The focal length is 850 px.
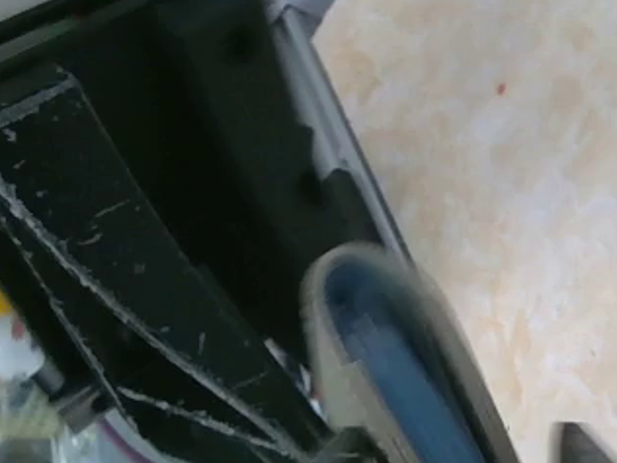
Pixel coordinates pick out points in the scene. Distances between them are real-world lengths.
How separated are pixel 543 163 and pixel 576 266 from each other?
6.8 centimetres

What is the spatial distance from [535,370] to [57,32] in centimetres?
32.0

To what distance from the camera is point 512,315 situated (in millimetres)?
448

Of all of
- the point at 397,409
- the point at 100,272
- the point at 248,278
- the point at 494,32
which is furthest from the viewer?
the point at 494,32

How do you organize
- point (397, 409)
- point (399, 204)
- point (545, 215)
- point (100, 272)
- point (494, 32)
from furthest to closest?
point (399, 204)
point (494, 32)
point (545, 215)
point (100, 272)
point (397, 409)

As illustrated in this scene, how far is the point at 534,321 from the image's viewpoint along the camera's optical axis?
43.3 cm

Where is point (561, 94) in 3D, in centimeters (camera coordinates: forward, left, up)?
(45.6, -13.8, 7.6)

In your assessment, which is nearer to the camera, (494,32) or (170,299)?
(170,299)

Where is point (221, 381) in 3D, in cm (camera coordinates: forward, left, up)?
(17.2, 1.7, -3.0)

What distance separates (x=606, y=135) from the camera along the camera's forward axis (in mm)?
420

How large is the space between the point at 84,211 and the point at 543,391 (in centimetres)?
30.9

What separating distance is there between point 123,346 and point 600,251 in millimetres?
277

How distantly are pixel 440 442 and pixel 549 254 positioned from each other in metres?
0.329

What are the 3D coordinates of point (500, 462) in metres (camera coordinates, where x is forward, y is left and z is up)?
(0.124, -0.029, -0.035)

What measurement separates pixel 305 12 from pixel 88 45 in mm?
626

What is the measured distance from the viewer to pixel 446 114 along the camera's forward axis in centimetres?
54.2

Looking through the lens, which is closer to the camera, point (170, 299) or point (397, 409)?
point (397, 409)

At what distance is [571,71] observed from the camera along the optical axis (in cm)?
45.2

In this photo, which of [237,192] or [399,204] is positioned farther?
[399,204]

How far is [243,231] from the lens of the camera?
0.187m

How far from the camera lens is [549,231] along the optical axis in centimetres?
43.9

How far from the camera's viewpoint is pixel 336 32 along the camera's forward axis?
0.693 metres

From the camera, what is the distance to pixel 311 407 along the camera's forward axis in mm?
176
